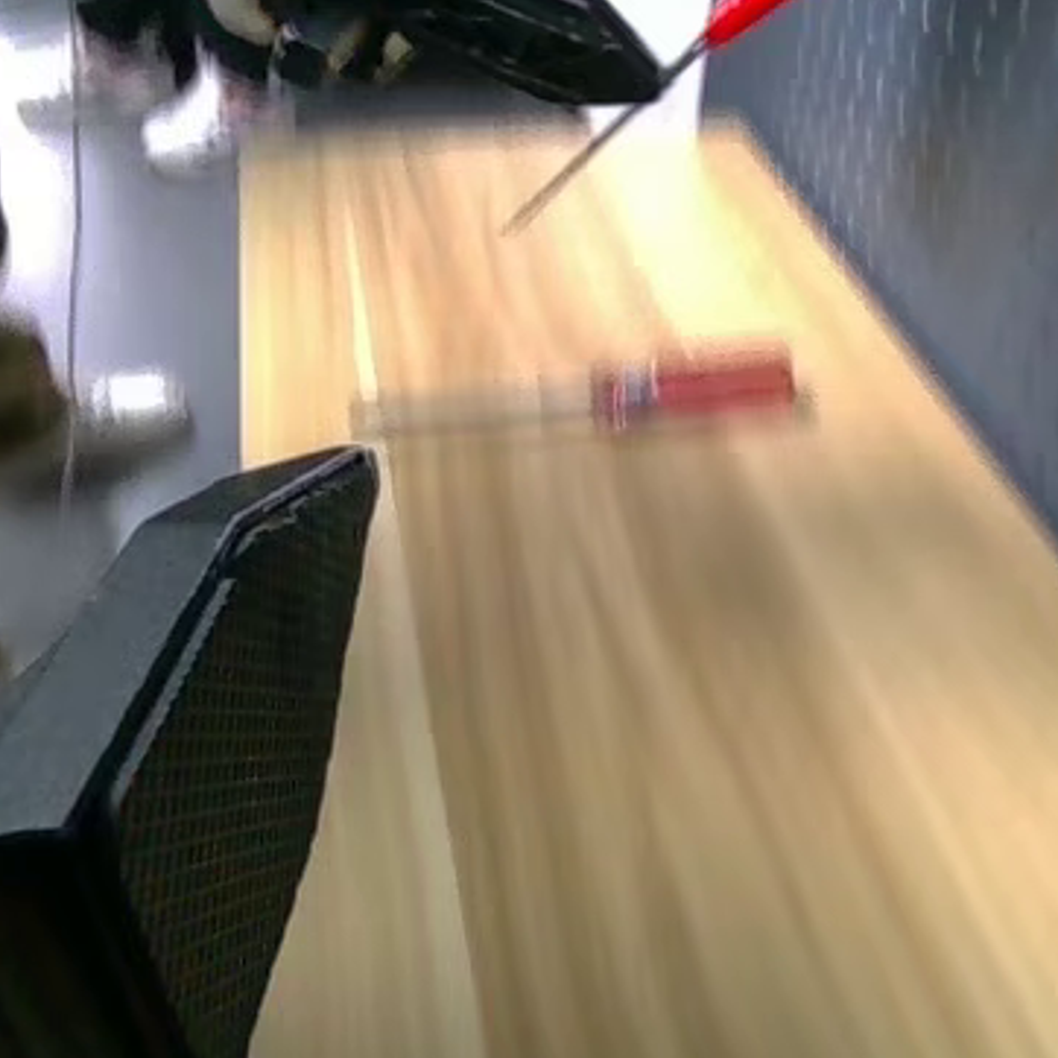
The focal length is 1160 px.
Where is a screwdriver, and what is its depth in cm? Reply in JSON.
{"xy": [697, 384], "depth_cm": 48.3}
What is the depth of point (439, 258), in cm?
56.6
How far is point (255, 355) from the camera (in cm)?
48.8
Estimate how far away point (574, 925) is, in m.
0.30
